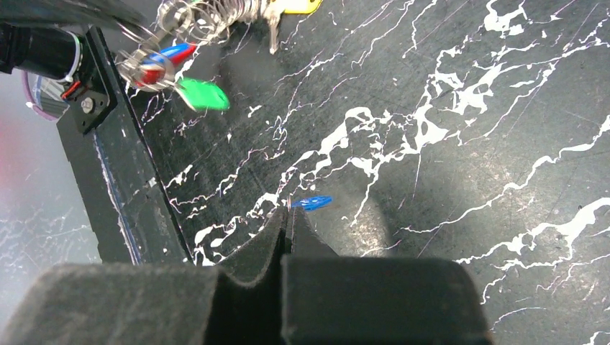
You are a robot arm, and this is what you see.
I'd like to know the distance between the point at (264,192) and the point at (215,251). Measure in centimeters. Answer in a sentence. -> The actual distance between the point at (264,192) and the point at (215,251) is close to 7.6 centimeters.
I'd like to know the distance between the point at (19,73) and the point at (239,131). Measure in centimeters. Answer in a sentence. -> The actual distance between the point at (19,73) and the point at (239,131) is close to 43.6 centimeters.
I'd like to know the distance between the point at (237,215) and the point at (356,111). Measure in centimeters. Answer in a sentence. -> The actual distance between the point at (237,215) and the point at (356,111) is close to 13.9 centimeters.
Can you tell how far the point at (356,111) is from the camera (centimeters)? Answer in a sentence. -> The point at (356,111) lies at roughly 24.1 centimeters from the camera.
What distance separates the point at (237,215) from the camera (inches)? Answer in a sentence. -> The distance between the lens and the point at (237,215) is 11.2 inches.
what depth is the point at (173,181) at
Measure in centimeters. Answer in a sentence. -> The depth of the point at (173,181) is 32.0 centimeters.
